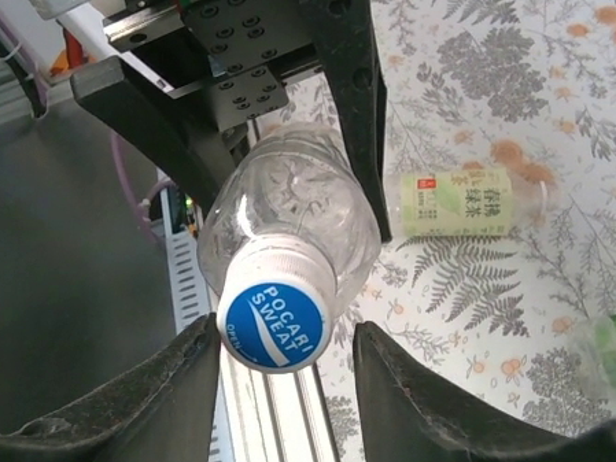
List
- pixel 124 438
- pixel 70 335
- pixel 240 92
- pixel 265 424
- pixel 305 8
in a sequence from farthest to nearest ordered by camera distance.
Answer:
pixel 70 335 > pixel 265 424 > pixel 240 92 > pixel 305 8 > pixel 124 438

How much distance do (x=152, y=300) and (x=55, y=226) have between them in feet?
0.629

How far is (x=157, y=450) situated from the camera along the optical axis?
77 millimetres

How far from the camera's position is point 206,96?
235 millimetres

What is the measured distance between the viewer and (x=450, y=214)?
1.638ft

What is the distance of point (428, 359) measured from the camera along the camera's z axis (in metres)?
0.484

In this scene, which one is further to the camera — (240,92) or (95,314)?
(95,314)

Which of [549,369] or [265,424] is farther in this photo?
[265,424]

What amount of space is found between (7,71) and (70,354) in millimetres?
528

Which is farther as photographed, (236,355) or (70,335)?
(70,335)

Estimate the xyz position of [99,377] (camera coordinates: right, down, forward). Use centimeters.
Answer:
(-21.9, 15.4, 54.9)

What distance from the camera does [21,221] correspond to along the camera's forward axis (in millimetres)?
690

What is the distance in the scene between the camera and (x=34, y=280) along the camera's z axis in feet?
2.081

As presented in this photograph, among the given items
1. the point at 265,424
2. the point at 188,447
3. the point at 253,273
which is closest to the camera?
the point at 188,447

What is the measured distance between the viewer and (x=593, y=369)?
1.472ft

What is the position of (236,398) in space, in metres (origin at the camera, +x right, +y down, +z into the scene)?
(-0.068, 0.160, 0.504)

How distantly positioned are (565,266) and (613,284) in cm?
4.2

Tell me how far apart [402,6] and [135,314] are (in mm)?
516

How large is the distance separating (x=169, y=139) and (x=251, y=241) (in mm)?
79

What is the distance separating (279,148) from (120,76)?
5.9 centimetres

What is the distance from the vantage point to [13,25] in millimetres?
730

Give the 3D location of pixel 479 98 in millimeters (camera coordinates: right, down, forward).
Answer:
(192, -149, 618)

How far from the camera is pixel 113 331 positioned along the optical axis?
57.4 centimetres
